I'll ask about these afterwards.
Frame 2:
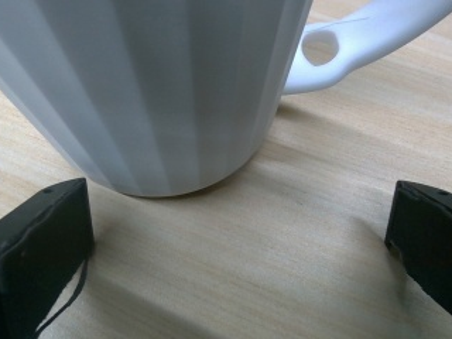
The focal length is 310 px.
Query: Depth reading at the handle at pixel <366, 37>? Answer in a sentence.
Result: Seen from the camera, the handle at pixel <366, 37> lies at a depth of 9.1 centimeters.
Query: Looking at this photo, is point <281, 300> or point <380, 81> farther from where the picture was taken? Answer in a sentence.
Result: Comparing point <380, 81> and point <281, 300>, the more distant object is point <380, 81>.
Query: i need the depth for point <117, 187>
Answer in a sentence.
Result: Point <117, 187> appears at a camera distance of 8.5 centimeters.
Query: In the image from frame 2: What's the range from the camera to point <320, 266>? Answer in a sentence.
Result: The camera sees point <320, 266> at a depth of 9.6 centimeters.
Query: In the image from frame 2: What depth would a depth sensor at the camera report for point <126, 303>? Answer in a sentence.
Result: The camera depth at point <126, 303> is 8.9 centimeters.
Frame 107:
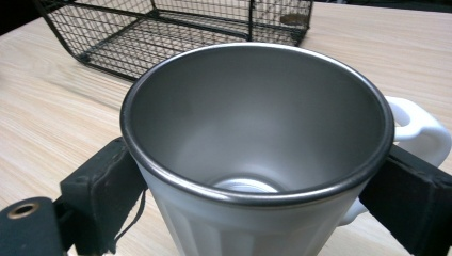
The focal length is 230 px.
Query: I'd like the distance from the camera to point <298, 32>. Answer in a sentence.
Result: Measured from the camera, point <298, 32> is 35.5 centimeters away.
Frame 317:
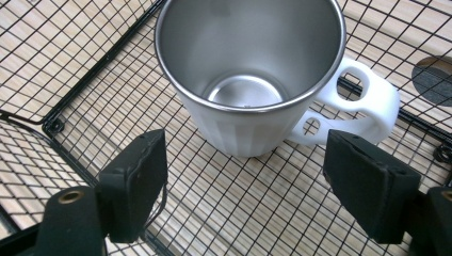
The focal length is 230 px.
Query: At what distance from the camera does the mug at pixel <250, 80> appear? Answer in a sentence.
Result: Looking through the camera, the mug at pixel <250, 80> is about 18.7 centimeters away.
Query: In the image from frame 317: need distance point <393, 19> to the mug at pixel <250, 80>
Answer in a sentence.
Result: Point <393, 19> and the mug at pixel <250, 80> are 15.7 centimeters apart.
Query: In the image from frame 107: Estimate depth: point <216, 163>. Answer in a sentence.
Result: In camera coordinates, point <216, 163> has a depth of 12.3 centimeters.
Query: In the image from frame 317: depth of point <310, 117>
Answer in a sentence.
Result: Point <310, 117> is at a depth of 16.6 centimeters.
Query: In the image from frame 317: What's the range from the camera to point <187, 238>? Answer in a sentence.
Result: Point <187, 238> sits 18.5 centimeters from the camera.
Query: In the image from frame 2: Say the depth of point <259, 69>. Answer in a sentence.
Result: The camera sees point <259, 69> at a depth of 6.2 centimeters.
